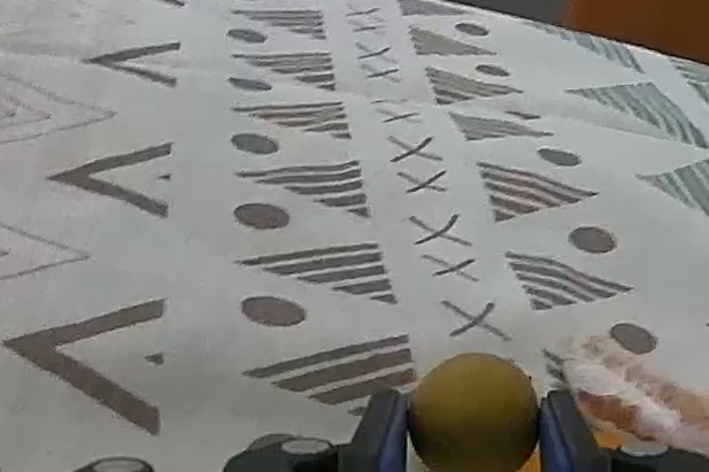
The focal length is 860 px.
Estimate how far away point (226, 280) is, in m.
0.235
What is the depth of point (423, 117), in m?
0.347
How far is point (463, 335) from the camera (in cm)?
24.6
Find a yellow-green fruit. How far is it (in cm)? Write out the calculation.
Pixel: (476, 403)
Opposite edges: (410, 419), (536, 419)
Size in pixels = 536 - 410 = 126 px
True size ≈ 2.0 cm
Distance from the camera = focal length * true size / size in pixels = 860 * 2.0 / 126 = 13.7 cm
